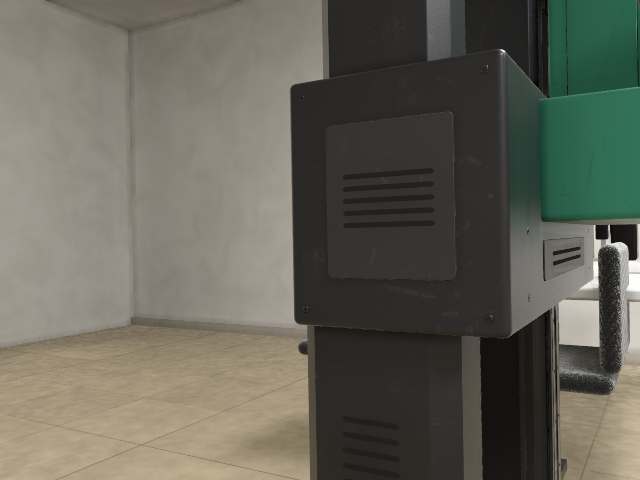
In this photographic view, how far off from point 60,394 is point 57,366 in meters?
0.91

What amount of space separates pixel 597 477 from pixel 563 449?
0.30 m

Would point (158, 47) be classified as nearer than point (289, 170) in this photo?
No

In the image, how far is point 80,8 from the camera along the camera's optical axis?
6.02 meters

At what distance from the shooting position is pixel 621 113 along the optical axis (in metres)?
0.41

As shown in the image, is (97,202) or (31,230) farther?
(97,202)

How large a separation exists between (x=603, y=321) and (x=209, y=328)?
190.07 inches

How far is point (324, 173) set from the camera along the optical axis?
403 millimetres

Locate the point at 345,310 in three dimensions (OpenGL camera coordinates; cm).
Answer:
(1.7, -4.7, -39.6)

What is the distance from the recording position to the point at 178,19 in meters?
6.31

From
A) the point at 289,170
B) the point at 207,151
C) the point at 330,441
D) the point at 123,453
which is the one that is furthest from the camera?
the point at 207,151

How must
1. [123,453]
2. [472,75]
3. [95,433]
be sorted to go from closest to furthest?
[472,75] → [123,453] → [95,433]

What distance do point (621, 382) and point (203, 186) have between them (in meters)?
4.21

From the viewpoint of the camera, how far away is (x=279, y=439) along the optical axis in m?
2.77

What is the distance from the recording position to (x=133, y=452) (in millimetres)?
2634

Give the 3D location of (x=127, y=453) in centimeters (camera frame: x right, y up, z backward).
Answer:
(-84.9, -94.1, -262.3)

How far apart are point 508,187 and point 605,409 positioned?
3253mm

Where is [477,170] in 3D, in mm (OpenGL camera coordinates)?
(93, 41, -351)

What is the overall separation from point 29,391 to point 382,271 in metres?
3.97

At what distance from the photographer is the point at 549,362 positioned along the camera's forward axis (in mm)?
691

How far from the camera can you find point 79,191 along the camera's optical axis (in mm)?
6105

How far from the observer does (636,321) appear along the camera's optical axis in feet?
13.75

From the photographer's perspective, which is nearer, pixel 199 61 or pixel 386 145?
pixel 386 145
